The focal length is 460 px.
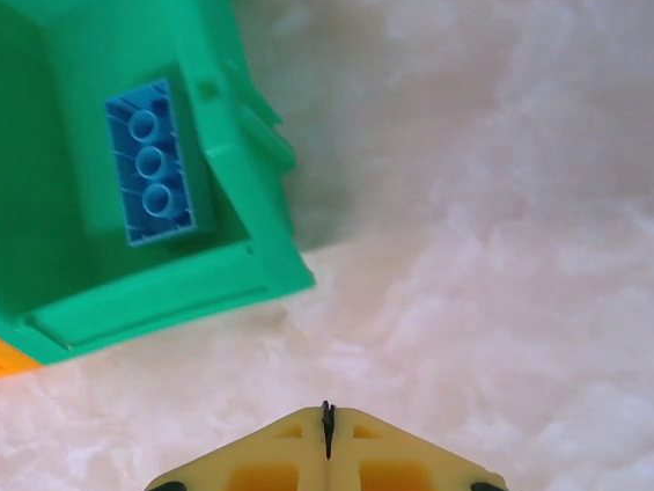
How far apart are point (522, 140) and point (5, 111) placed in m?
0.22

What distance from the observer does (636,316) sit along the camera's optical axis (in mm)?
161

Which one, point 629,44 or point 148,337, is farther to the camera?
point 148,337

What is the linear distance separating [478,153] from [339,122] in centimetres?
5.8

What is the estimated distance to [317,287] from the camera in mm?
192

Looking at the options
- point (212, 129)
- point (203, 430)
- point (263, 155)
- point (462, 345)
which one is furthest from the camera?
point (203, 430)

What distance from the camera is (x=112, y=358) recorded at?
0.710ft

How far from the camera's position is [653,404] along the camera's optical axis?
6.22 inches

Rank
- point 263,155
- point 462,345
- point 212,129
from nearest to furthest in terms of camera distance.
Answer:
point 212,129 → point 263,155 → point 462,345

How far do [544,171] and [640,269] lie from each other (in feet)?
0.16

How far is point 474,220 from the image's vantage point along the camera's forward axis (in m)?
0.18

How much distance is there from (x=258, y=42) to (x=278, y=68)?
1.6 centimetres

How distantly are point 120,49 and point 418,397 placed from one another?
211 mm

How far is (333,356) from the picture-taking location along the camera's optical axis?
189 mm

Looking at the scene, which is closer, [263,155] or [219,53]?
[219,53]

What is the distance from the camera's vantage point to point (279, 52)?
0.20 meters

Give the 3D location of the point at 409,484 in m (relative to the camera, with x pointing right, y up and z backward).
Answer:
(0.013, -0.037, -0.070)

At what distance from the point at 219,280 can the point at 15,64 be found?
0.15 metres

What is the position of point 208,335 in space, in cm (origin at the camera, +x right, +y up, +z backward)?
(-5.3, -4.1, -20.4)

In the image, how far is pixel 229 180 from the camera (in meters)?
0.13

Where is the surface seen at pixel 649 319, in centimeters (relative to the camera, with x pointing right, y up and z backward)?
(11.6, -2.6, -16.0)

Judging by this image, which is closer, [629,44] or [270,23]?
[629,44]

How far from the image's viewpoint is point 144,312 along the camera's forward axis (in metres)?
0.17
